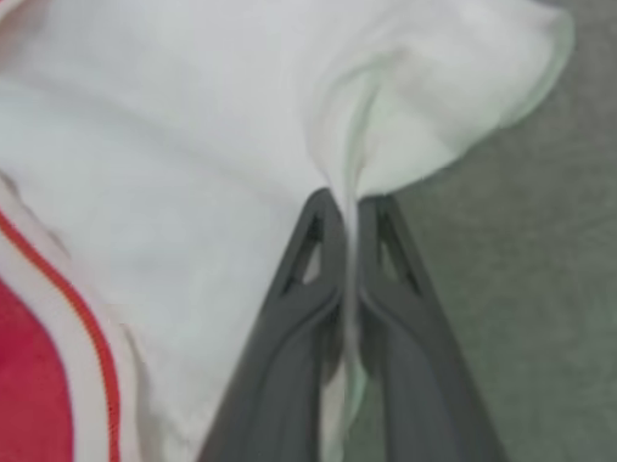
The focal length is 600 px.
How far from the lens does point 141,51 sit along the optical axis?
0.15 m

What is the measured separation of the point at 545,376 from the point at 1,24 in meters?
0.15

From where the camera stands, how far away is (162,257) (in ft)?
0.45

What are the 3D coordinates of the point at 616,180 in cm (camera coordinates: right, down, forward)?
(7.0, -1.1, 13.0)

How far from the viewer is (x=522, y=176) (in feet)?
0.44

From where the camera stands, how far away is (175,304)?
134mm

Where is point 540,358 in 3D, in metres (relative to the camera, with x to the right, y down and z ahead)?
(0.052, 0.028, 0.133)

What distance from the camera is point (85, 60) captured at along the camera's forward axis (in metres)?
0.15

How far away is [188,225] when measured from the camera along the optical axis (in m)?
0.13

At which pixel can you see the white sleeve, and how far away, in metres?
[200,105], 0.143 metres

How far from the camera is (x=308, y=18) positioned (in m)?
0.14

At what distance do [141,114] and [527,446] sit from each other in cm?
11.7

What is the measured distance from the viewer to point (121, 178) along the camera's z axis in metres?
0.14

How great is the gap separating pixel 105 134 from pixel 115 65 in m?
0.02
